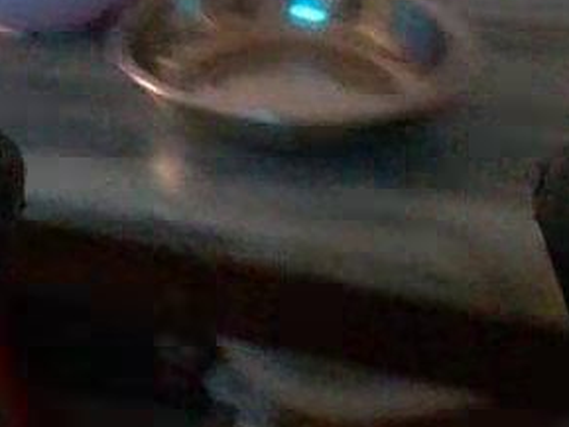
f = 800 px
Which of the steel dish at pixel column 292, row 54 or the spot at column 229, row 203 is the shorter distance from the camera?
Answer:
Closer: the spot at column 229, row 203
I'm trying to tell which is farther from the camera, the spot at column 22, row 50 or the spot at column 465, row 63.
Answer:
My answer is the spot at column 22, row 50.
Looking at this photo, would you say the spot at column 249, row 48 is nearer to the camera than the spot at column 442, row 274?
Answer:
No
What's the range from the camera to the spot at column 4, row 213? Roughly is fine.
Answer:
The depth is 4in.
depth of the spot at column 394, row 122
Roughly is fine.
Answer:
It's 10in away.
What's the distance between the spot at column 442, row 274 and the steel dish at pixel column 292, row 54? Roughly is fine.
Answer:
Roughly 5in in a straight line.
